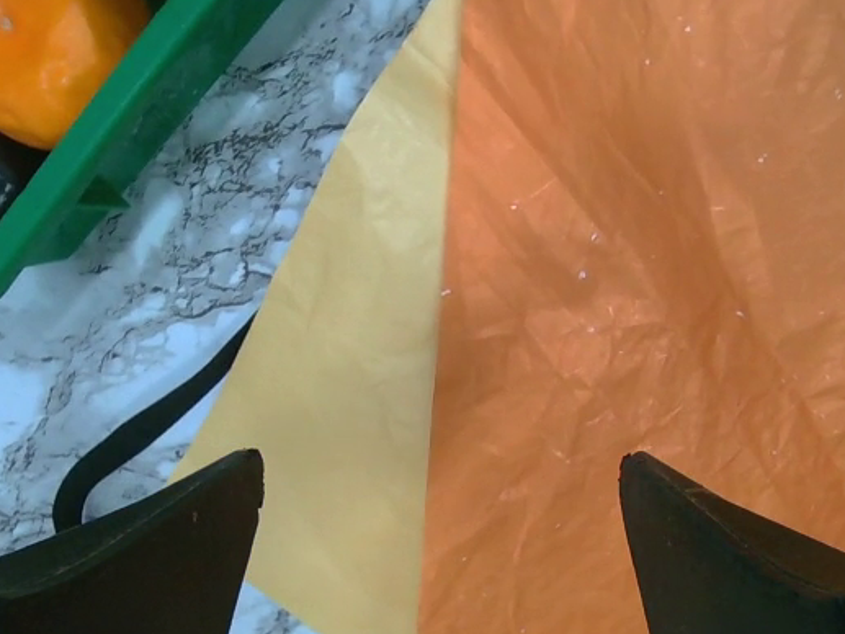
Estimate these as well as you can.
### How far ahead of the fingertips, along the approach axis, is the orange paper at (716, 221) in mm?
125

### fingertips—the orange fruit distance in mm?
207

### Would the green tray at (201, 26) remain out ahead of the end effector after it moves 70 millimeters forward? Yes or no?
yes

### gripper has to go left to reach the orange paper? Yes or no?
no

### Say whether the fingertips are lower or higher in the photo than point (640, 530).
higher

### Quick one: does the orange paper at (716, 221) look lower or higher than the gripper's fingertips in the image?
higher

